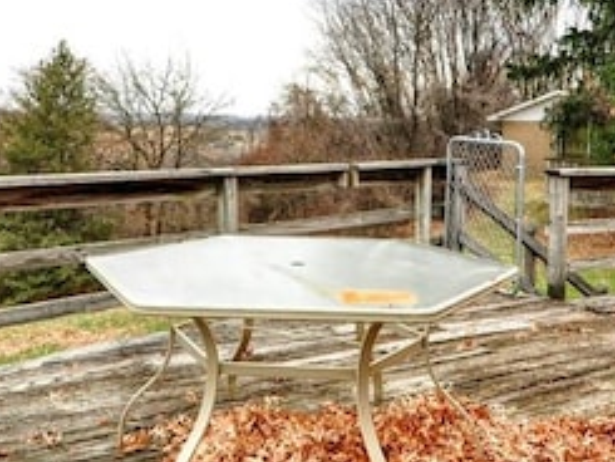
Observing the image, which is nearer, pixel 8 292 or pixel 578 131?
pixel 578 131

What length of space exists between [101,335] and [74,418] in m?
4.99

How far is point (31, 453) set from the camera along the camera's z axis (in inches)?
106

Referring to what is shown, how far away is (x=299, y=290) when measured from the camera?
227 centimetres

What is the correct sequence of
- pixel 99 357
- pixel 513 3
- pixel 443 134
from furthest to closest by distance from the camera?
pixel 443 134
pixel 513 3
pixel 99 357

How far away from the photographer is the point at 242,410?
2994mm

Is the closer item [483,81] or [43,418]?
[43,418]

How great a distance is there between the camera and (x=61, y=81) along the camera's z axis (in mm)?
13985

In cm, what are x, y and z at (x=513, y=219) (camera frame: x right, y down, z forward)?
(163, -11, 590)

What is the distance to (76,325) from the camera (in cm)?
814

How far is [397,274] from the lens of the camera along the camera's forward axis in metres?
2.48

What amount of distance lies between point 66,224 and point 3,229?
43.0 inches

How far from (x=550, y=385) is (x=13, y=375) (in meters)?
2.44

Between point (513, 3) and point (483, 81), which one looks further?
point (483, 81)

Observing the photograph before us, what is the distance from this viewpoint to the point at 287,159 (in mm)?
15758

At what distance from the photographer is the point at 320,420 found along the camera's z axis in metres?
2.93

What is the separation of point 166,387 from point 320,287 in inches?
51.8

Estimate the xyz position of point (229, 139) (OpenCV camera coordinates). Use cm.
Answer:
(-177, -211, 1636)

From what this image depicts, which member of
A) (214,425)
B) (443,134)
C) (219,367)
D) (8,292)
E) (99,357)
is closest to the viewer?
(219,367)

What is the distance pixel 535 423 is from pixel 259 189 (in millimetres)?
2292

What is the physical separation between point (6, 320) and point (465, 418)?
2344 mm

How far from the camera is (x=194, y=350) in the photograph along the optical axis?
8.10 ft

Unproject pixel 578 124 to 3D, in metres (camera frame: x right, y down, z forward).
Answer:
(3.82, -1.54, 10.39)
